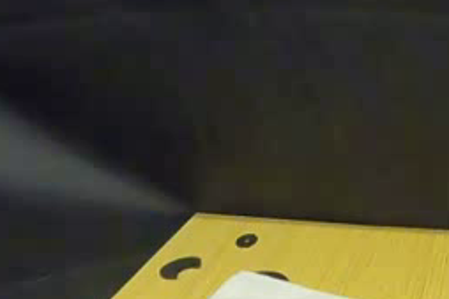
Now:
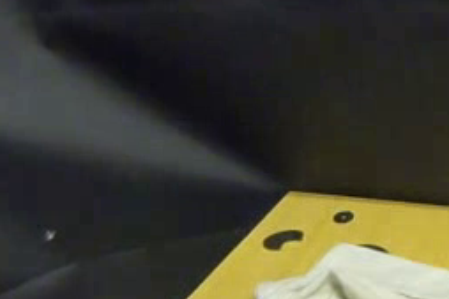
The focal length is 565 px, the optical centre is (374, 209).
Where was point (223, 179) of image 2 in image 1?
[122, 203]
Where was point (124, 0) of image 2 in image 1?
[7, 21]
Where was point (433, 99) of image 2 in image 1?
[326, 113]
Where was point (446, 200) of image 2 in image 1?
[353, 220]
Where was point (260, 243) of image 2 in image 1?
[158, 271]
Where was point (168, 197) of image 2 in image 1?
[68, 223]
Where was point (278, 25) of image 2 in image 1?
[156, 40]
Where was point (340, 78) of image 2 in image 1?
[225, 94]
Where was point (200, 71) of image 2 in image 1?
[86, 92]
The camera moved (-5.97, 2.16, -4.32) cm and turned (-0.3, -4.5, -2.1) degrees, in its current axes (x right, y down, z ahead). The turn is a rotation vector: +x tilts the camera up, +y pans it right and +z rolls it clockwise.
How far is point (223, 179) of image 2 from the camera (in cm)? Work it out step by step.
In image 1: (122, 203)
Lens distortion: too large to triangulate
Depth by eye: about 68.9 cm
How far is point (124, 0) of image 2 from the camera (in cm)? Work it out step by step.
In image 1: (7, 21)
Lens distortion: too large to triangulate
Depth by eye: about 52.5 cm
